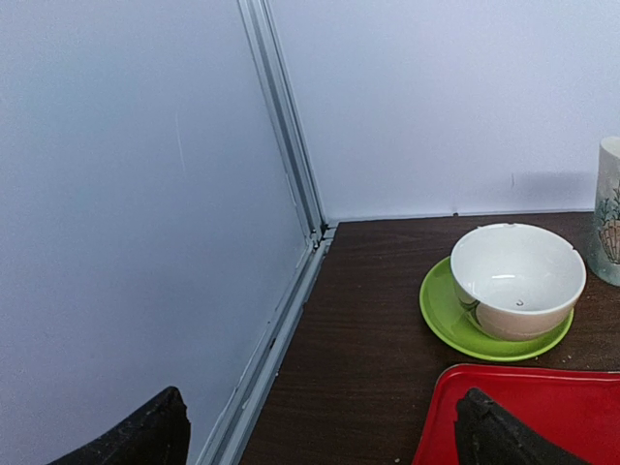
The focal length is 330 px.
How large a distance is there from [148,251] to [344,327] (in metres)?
0.194

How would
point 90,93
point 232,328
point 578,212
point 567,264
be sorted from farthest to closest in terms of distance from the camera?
point 578,212, point 232,328, point 567,264, point 90,93

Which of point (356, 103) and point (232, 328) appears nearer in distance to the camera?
point (232, 328)

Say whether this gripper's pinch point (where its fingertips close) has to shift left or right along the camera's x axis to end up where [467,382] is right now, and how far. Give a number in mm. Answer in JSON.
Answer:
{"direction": "right", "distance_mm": 118}

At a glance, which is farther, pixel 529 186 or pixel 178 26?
pixel 529 186

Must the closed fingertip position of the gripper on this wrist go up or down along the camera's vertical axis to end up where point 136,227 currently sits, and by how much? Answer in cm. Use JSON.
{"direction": "up", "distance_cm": 6.4}

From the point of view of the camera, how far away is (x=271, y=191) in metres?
0.431

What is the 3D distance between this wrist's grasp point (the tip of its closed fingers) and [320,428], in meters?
0.161

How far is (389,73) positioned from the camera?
0.387 m

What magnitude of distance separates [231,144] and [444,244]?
0.281 meters

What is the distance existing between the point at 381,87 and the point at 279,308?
12.78 inches

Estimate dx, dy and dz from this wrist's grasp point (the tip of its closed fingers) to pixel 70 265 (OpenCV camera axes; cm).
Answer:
(-15.4, -3.8, 6.7)

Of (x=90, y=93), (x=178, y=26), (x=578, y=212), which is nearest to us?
(x=90, y=93)

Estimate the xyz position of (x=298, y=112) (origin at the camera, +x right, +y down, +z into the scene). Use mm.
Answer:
(-28, -188, 451)

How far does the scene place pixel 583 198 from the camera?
15.04 inches

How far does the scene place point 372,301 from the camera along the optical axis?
334 mm

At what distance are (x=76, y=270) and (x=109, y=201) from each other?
54 mm

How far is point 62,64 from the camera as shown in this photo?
0.143m

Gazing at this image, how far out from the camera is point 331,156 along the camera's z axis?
478 mm

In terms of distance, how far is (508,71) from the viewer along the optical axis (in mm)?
334

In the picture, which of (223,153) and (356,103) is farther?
(356,103)

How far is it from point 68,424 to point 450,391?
0.272 meters

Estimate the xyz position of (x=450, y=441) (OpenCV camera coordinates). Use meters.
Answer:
(0.094, 0.141, 0.188)

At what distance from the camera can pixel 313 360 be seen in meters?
0.286

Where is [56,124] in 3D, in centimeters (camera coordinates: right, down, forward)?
(-16.1, -7.2, 14.7)

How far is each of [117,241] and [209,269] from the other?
0.361ft

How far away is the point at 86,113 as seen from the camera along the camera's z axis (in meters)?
0.168
